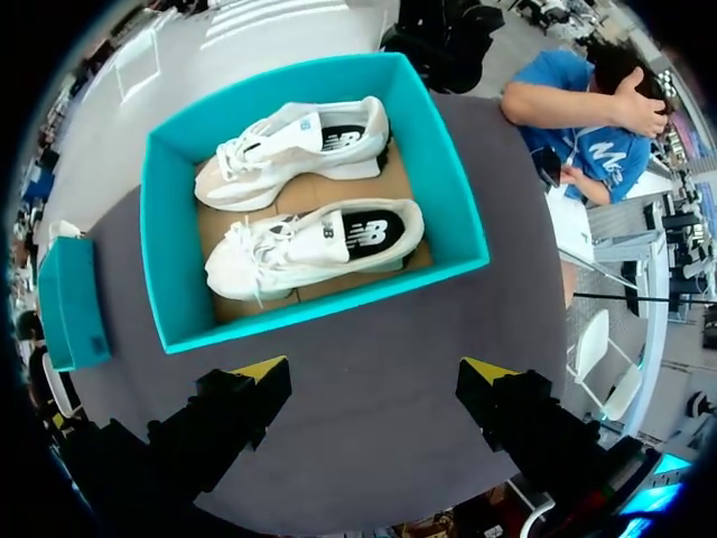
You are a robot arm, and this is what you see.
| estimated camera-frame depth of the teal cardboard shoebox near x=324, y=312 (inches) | 7.9 |
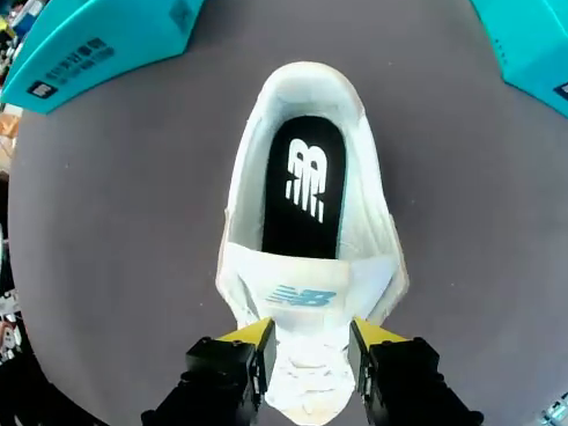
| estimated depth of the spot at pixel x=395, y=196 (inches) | 8.2 |
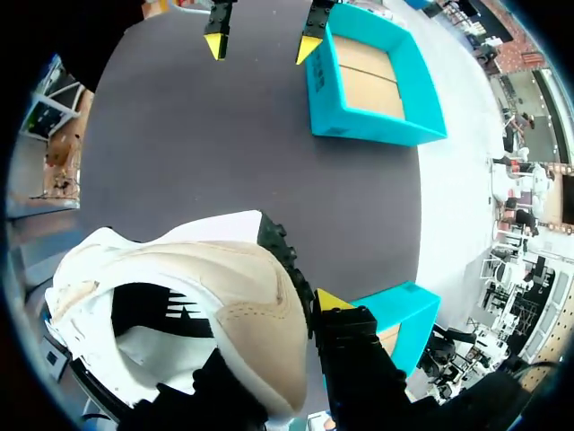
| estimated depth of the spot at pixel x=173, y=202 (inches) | 12.5 |
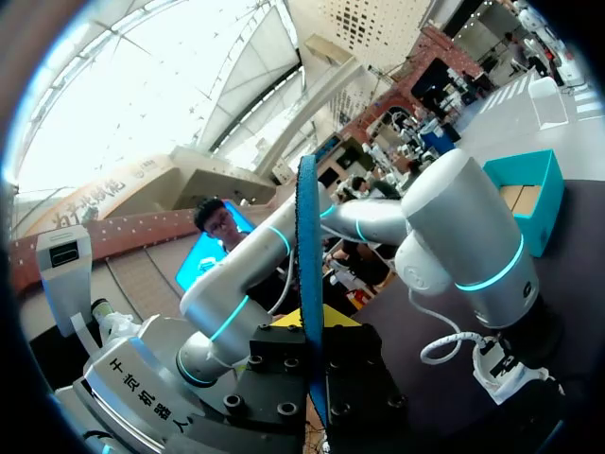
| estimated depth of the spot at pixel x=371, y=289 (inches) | 85.7 |
